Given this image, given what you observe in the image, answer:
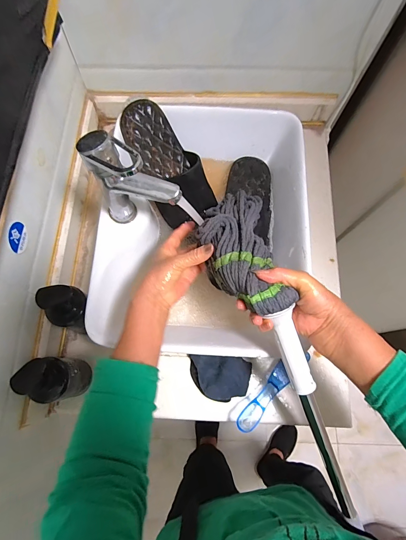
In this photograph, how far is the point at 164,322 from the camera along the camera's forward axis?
40.1 cm

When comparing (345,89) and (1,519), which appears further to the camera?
(345,89)

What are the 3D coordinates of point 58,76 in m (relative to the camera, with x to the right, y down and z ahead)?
(-0.271, -0.358, 0.553)

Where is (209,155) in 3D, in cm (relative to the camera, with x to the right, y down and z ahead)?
(1.3, -25.5, 66.8)

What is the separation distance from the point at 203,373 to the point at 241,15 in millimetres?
640

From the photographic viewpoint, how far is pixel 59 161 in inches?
22.33

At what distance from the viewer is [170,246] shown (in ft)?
1.503

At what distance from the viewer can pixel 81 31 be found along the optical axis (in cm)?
57.6

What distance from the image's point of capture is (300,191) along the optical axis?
0.537 metres

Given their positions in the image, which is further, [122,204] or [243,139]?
[243,139]

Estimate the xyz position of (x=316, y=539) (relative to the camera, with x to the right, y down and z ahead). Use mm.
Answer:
(102, 244, 244)

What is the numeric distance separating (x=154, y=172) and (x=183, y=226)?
6.37 inches

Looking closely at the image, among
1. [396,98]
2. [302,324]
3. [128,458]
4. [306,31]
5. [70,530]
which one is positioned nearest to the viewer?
[70,530]

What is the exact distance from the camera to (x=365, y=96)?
2.411 ft

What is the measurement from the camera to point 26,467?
44.6cm

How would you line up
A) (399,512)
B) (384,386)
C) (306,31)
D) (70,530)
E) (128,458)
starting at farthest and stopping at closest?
(399,512)
(306,31)
(384,386)
(128,458)
(70,530)

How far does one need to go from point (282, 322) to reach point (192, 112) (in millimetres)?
480

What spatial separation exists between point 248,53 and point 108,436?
0.697 meters

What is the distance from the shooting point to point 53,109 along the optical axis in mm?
538

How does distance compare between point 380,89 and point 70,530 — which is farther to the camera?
point 380,89

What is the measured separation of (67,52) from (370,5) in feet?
1.803

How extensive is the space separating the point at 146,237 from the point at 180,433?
38.20 inches

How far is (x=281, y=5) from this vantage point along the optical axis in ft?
1.782
